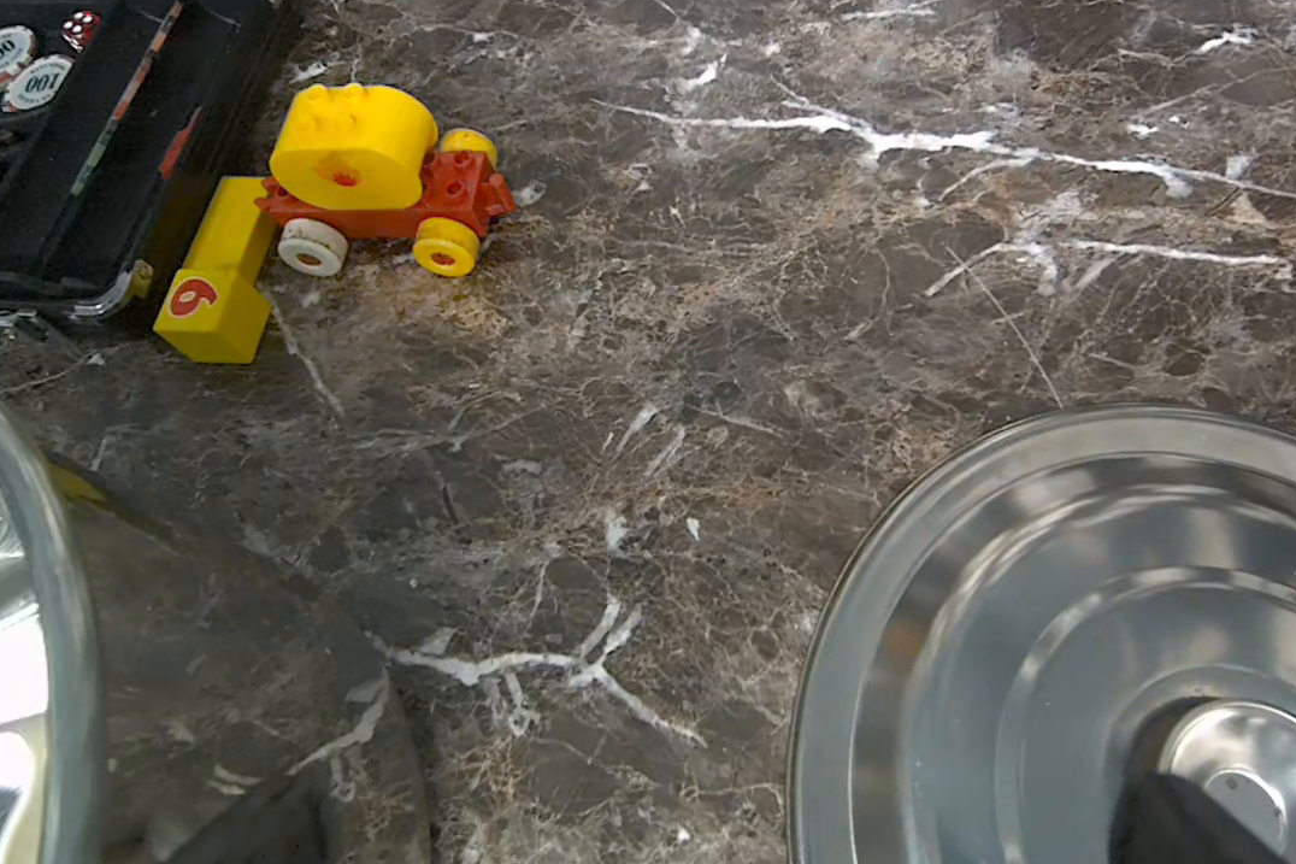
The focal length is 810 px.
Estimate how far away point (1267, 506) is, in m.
0.29
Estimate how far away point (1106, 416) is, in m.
0.31
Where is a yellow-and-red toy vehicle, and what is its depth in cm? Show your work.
Pixel: (373, 176)
Opposite edges: (184, 261), (489, 140)
Size in the image = √((489 − 184)² + (261 − 140)²) = 328 px
Real size ≈ 15.0 cm
Distance = focal length × real size ÷ size in the image = 810 × 15.0 ÷ 328 = 37.0 cm
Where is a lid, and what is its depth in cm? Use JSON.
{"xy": [1127, 562], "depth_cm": 28.5}
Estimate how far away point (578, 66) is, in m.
0.43
